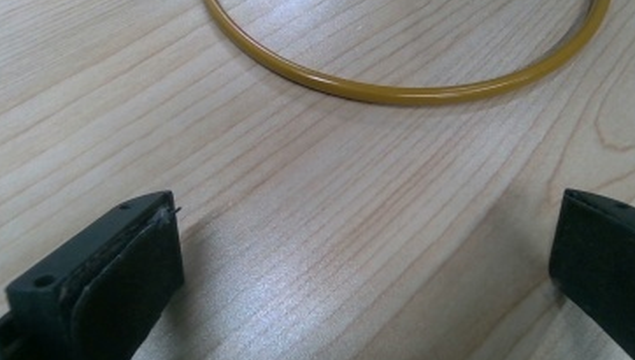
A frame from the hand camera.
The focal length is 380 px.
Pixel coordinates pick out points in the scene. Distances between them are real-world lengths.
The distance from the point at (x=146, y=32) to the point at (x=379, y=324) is 5 inches.
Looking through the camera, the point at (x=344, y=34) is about 5 inches away.
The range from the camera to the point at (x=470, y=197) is 4 inches.
